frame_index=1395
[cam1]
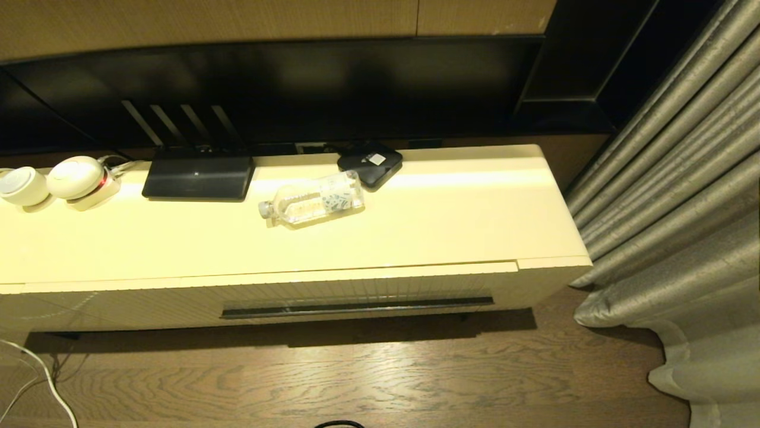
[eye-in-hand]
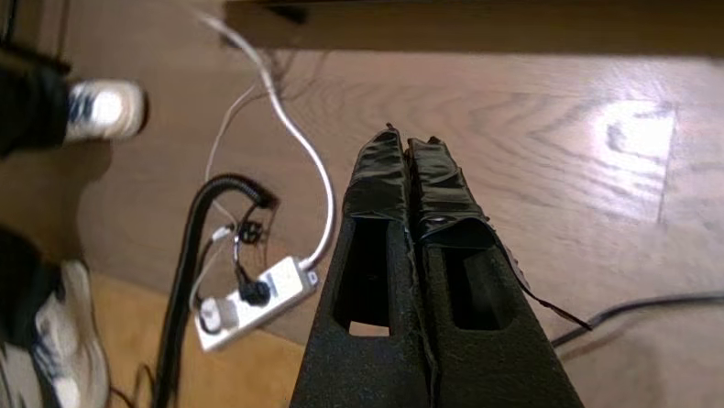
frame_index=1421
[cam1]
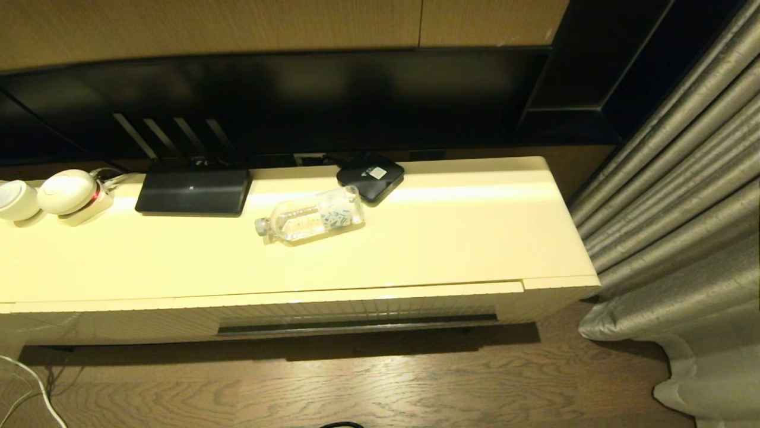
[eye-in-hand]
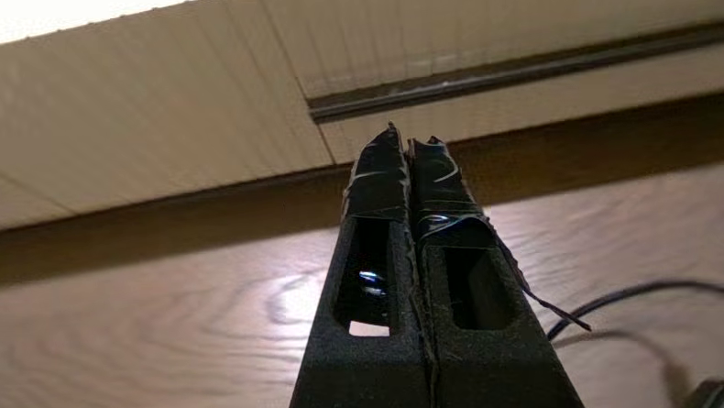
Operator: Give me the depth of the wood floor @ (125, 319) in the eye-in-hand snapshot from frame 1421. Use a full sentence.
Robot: The range from the camera to the wood floor @ (125, 319) in the eye-in-hand snapshot from frame 1421 is 29.1 inches.
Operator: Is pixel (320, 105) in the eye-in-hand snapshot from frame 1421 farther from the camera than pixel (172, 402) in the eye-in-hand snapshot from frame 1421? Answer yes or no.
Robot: no
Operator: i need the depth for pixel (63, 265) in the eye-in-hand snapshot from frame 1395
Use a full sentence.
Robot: Pixel (63, 265) in the eye-in-hand snapshot from frame 1395 lies at roughly 46.2 inches from the camera.
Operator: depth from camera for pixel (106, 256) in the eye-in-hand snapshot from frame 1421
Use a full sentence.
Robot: By my estimate, pixel (106, 256) in the eye-in-hand snapshot from frame 1421 is 30.1 inches from the camera.
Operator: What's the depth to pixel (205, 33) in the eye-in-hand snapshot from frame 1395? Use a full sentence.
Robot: The z-distance from the camera to pixel (205, 33) in the eye-in-hand snapshot from frame 1395 is 41.3 inches.
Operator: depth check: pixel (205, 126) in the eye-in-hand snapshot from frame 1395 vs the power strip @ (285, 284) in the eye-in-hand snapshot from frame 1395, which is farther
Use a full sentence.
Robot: Between pixel (205, 126) in the eye-in-hand snapshot from frame 1395 and the power strip @ (285, 284) in the eye-in-hand snapshot from frame 1395, the object deeper in the scene is pixel (205, 126) in the eye-in-hand snapshot from frame 1395.
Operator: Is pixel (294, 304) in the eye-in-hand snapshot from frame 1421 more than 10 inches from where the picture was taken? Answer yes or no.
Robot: yes
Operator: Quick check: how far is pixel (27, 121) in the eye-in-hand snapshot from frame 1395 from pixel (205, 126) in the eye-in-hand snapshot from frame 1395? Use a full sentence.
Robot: distance from pixel (27, 121) in the eye-in-hand snapshot from frame 1395 to pixel (205, 126) in the eye-in-hand snapshot from frame 1395 is roughly 14.1 inches
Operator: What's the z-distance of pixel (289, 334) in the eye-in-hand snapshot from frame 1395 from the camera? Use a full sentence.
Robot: The camera sees pixel (289, 334) in the eye-in-hand snapshot from frame 1395 at a depth of 34.7 inches.
